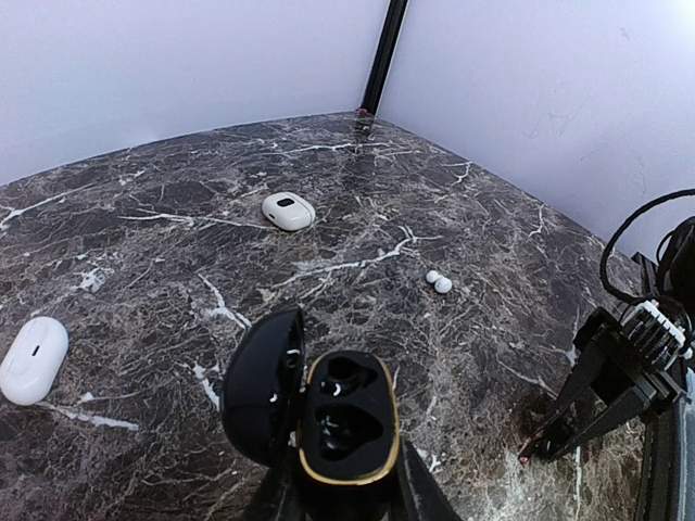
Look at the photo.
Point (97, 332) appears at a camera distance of 22.7 centimeters.
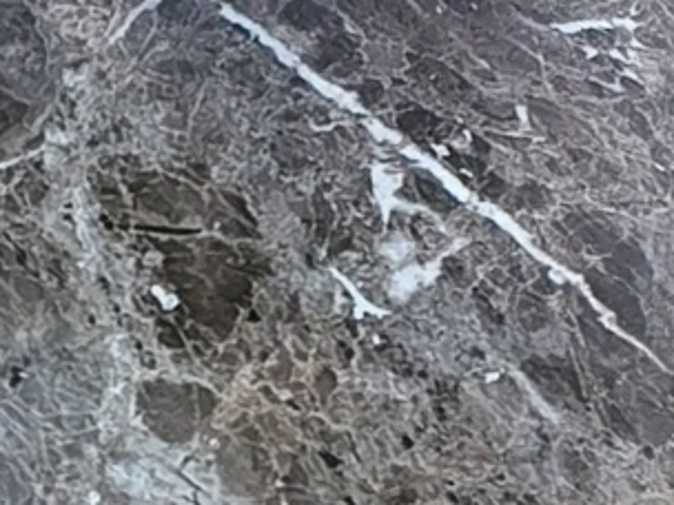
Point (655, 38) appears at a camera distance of 26.3 centimeters.
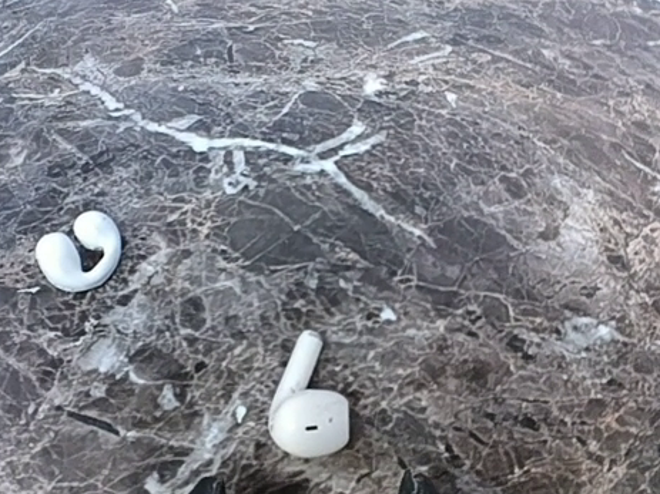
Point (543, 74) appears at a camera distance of 18.6 centimeters.
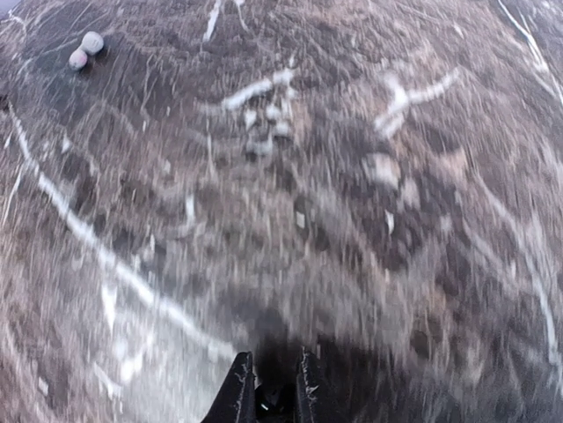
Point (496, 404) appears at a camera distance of 8.5 centimeters.
